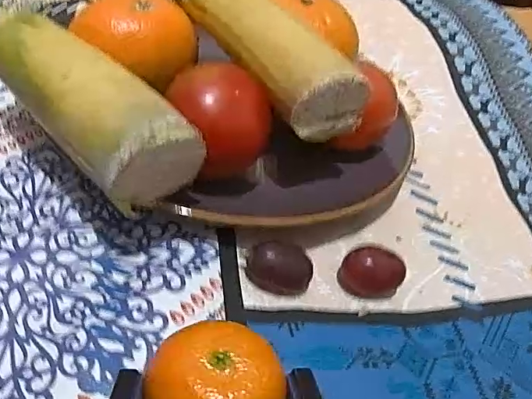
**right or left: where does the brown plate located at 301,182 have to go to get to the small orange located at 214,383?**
left

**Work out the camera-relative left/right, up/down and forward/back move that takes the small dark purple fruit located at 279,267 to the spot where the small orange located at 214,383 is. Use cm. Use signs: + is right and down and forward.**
-2.2, 2.5, -6.8

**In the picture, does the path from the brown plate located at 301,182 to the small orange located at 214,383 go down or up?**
down

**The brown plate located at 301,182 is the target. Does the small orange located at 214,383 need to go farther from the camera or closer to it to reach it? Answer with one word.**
farther

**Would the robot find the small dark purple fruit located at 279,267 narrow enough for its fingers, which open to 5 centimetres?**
yep

